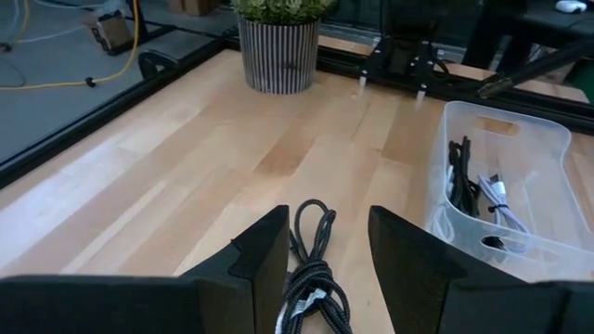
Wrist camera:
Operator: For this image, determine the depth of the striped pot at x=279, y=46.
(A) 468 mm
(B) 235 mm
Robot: A
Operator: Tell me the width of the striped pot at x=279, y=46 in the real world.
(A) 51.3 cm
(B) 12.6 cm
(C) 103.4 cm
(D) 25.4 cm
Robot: B
